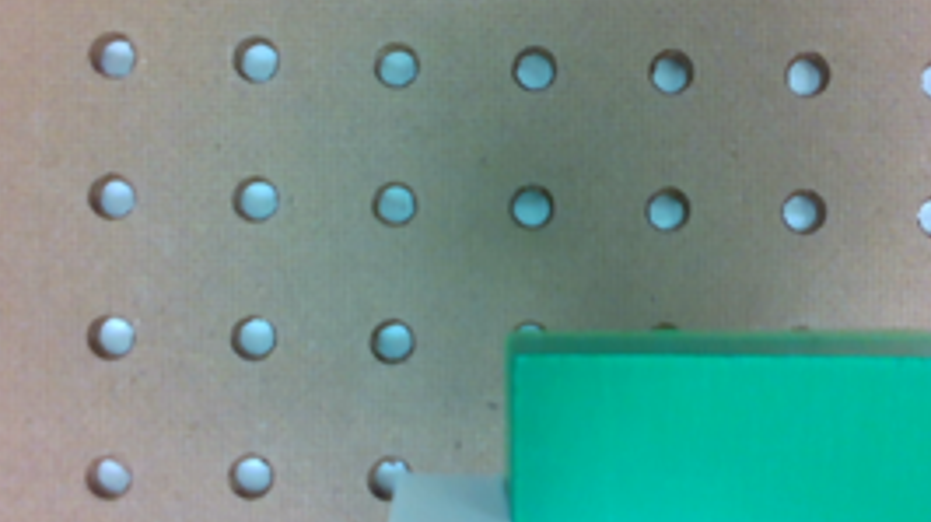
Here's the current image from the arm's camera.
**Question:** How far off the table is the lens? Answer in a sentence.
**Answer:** The camera is at 20 cm.

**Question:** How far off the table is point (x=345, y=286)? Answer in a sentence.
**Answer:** Its height is 0 cm.

